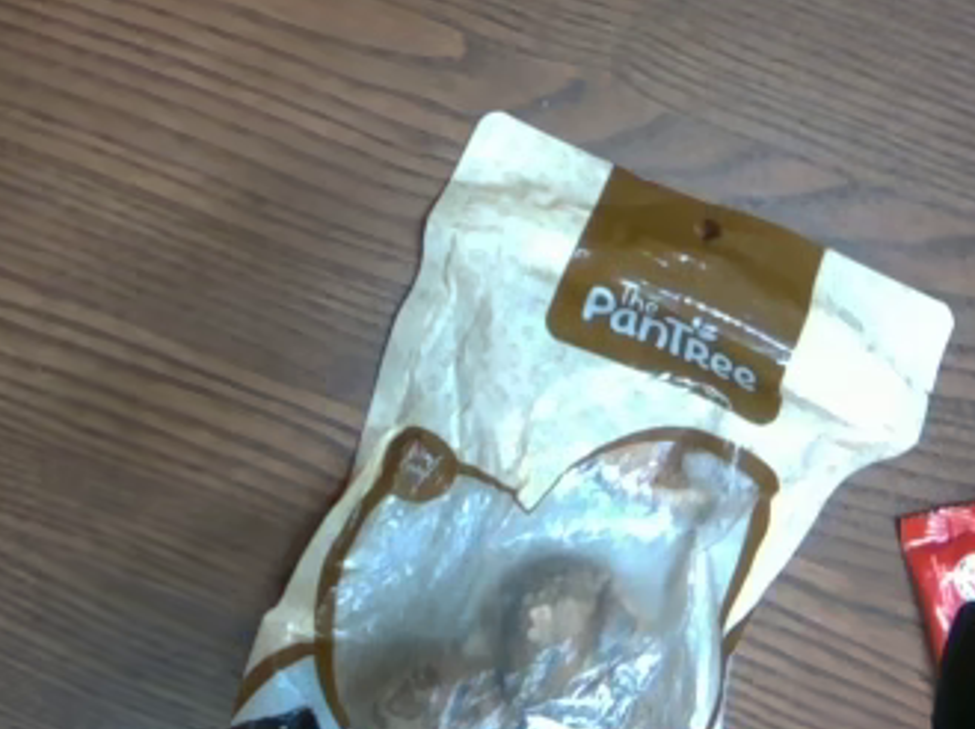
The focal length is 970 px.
What's the along-axis gap between the gripper tips and the red packet?
Approximately 16.3 centimetres

Please say whether the beige plastic snack pouch lies to the right of the robot's hand.
Yes

If the end effector travels 40 centimetres straight along where it's pointed, does it stop short of the beige plastic snack pouch?
No

Is the red packet leftward or rightward of the gripper?
Right

